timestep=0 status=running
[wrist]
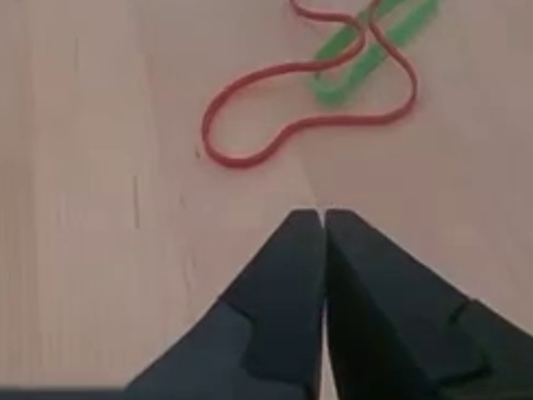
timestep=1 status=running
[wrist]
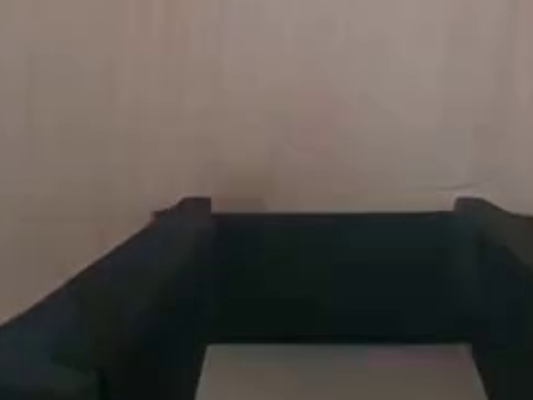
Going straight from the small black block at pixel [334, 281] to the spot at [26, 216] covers 0.050 metres.
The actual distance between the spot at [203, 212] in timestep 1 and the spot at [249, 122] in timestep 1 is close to 0.018 metres.
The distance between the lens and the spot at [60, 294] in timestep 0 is 0.231 metres.
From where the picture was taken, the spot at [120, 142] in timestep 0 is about 0.266 metres away.
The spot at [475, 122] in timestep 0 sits 0.247 metres from the camera.
